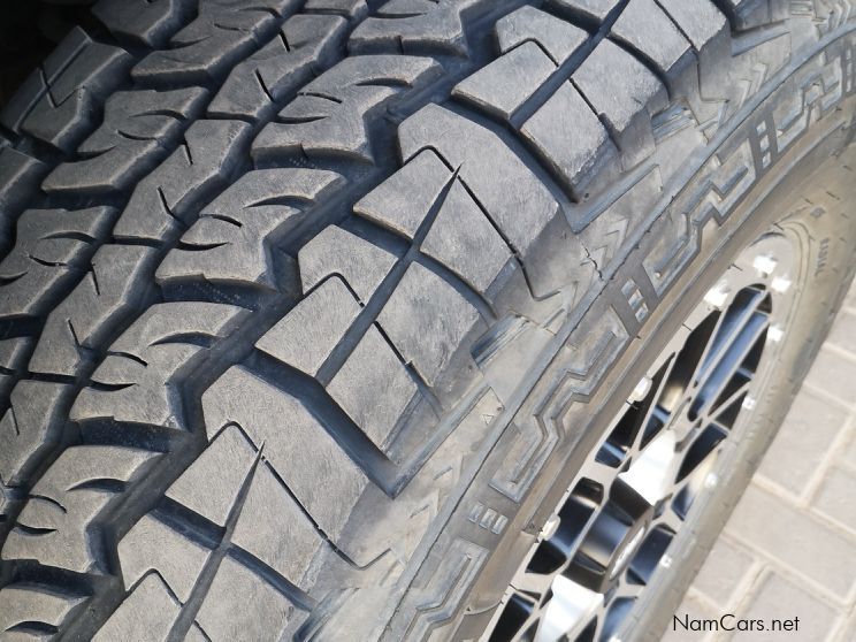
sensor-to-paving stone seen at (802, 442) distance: 149.1 cm
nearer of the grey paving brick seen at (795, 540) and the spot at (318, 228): the spot at (318, 228)
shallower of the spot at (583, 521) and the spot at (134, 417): the spot at (134, 417)
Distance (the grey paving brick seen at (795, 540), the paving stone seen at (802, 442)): 11.4 cm
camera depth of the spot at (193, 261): 88.3 cm
